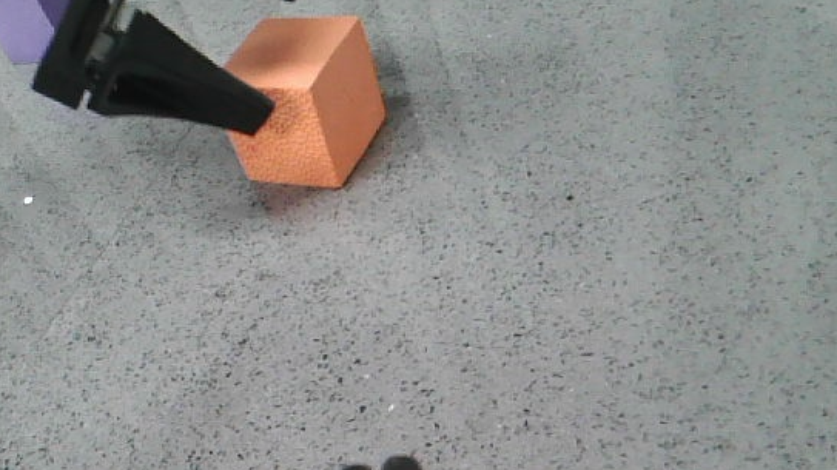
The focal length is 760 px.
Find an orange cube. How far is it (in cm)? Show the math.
Pixel: (310, 63)
Opposite edges: (303, 19), (309, 185)
Apparent size = sqrt((309 - 303)^2 + (185 - 19)^2) = 166 px
Physical size ≈ 8.3 cm
Depth = focal length * physical size / apparent size = 760 * 8.3 / 166 = 38.0 cm
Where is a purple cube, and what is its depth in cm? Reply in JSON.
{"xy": [22, 10], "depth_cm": 55.7}
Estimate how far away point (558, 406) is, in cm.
27.6
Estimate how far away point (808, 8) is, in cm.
39.7
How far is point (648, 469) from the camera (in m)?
0.253
